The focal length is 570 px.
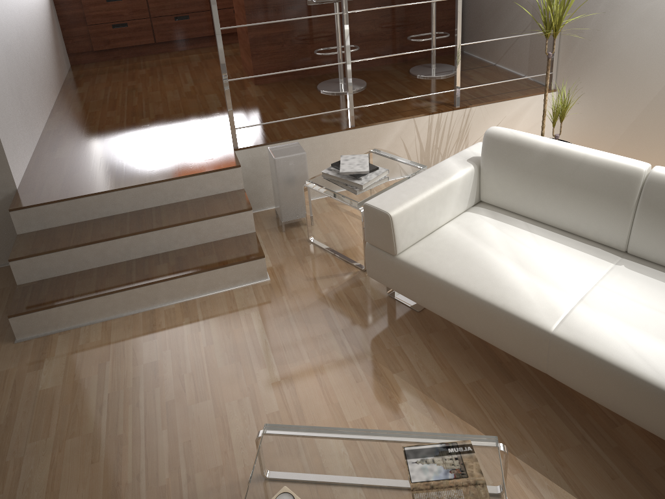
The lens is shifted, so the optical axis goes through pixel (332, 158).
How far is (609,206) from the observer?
2296mm

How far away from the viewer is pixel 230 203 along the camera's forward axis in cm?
313

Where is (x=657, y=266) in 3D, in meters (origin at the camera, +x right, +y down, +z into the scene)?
(1.25, 0.42, 2.19)

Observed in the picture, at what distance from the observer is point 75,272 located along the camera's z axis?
2886 millimetres

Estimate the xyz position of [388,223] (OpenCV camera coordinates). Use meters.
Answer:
(0.23, 0.27, 2.37)

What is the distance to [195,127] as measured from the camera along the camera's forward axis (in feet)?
12.6

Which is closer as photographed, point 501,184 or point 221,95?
point 501,184

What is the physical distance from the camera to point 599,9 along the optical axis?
3.49 meters

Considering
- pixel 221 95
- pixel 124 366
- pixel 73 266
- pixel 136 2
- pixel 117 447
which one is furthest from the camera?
pixel 136 2

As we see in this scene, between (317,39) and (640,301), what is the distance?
3282 millimetres

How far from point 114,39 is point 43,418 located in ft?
14.2

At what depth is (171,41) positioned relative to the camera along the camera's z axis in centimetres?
598

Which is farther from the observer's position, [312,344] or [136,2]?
[136,2]

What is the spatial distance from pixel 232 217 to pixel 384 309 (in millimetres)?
946

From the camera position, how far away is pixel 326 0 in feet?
13.1

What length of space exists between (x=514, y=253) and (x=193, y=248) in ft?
5.36

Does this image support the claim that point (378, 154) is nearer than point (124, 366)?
No

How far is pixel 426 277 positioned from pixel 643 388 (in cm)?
84

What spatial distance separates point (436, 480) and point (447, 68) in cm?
353

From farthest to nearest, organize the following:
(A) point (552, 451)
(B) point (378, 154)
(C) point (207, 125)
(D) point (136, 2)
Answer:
(D) point (136, 2)
(C) point (207, 125)
(B) point (378, 154)
(A) point (552, 451)

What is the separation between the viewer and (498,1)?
14.7ft

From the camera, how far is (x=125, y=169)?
327cm

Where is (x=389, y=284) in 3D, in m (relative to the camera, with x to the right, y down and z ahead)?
(0.25, 0.56, 2.50)
